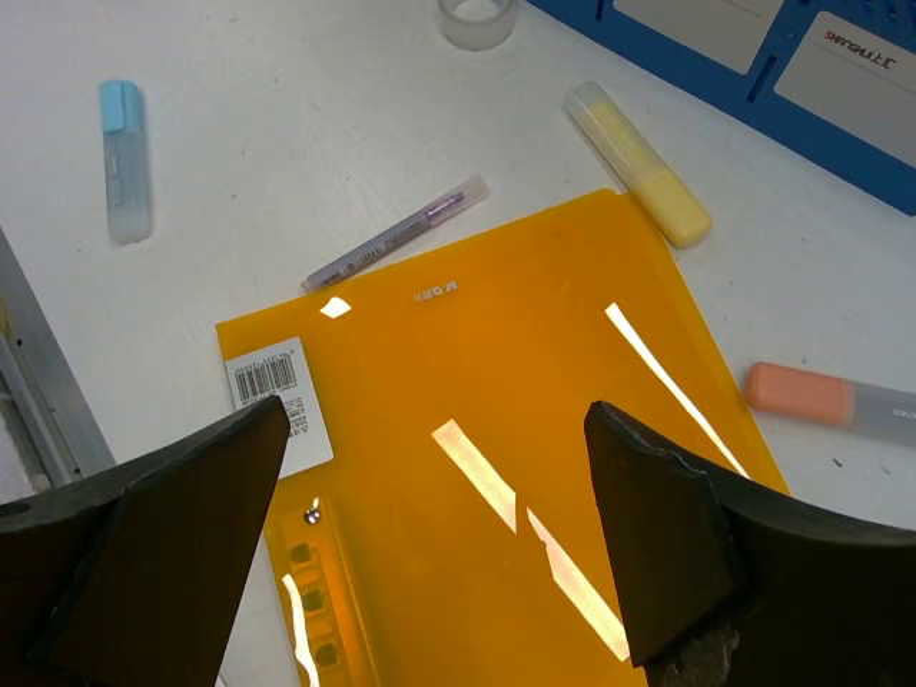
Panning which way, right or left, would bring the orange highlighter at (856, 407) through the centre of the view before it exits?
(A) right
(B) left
A
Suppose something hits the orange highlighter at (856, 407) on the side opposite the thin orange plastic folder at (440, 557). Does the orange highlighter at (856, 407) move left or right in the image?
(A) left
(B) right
A
